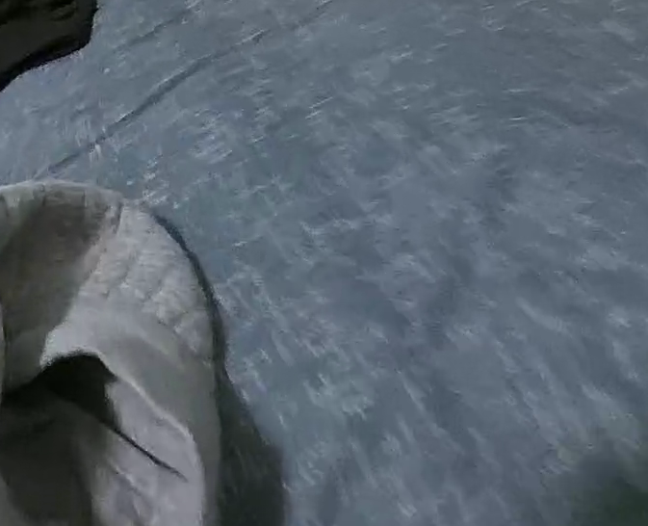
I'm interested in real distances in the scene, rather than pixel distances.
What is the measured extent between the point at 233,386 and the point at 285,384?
19mm

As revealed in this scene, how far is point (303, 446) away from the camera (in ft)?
0.58

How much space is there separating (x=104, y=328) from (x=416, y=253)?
0.364 feet

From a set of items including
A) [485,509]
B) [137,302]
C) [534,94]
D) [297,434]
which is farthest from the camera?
[534,94]

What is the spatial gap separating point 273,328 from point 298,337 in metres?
0.01

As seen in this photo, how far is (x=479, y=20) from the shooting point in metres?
0.28

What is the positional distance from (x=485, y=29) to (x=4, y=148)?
0.32m

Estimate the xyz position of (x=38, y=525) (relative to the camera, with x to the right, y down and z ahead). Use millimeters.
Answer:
(-89, 82, 159)

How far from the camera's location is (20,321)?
195 millimetres

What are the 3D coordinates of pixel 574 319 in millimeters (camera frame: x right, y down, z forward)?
(81, 14, 177)

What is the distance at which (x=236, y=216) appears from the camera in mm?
247

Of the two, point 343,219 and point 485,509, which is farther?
point 343,219

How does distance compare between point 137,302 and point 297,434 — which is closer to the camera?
point 297,434

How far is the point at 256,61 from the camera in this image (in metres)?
0.32

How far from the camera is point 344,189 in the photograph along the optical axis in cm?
23.8

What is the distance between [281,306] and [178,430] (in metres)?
0.06

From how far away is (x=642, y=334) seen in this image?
0.549 ft

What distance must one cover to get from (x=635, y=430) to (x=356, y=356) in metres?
0.09

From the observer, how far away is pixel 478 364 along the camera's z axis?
178mm

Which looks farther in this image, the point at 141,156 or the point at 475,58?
the point at 141,156

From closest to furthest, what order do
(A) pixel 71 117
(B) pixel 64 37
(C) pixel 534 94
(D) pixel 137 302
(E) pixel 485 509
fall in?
(E) pixel 485 509
(D) pixel 137 302
(C) pixel 534 94
(A) pixel 71 117
(B) pixel 64 37

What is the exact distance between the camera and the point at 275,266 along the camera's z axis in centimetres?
22.4

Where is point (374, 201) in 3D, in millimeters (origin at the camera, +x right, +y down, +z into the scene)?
(20, -24, 229)
